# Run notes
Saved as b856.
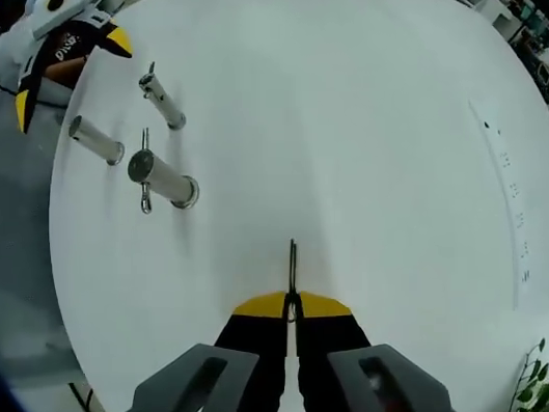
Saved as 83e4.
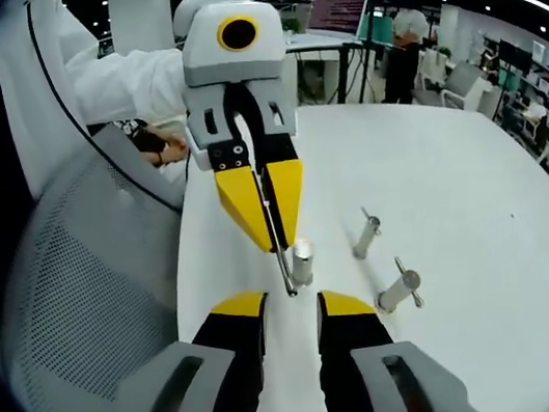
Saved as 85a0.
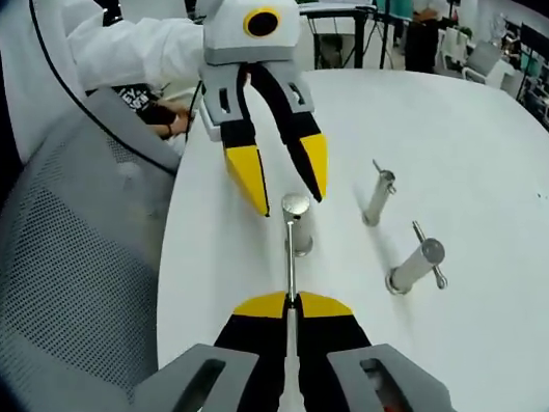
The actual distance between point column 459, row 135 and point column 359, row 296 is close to 34.2 centimeters.
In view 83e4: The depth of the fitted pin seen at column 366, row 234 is 20.8 centimeters.
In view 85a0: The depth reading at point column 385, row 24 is 107.7 centimeters.
